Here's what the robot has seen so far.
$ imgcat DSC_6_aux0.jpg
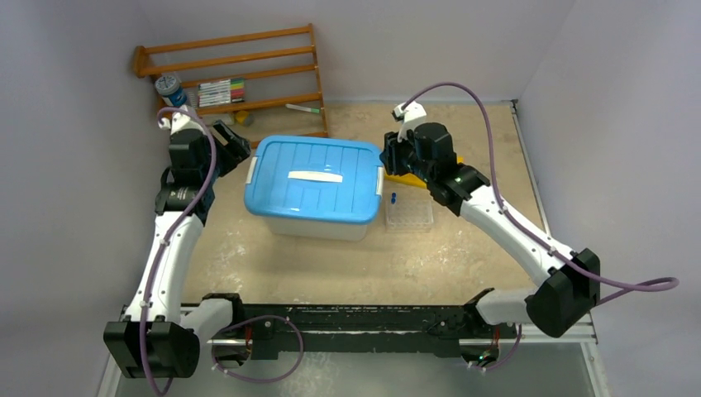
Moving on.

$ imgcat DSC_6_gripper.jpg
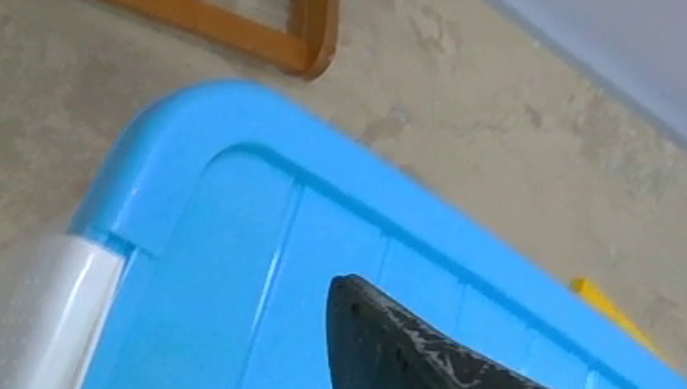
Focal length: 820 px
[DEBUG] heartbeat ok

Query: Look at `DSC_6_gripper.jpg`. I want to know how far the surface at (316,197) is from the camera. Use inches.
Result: roughly 11.1 in
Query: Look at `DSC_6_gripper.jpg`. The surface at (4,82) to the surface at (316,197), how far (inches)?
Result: roughly 8.2 in
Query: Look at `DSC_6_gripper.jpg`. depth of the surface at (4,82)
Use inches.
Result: roughly 15.5 in
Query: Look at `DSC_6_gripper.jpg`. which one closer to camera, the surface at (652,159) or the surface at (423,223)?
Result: the surface at (423,223)
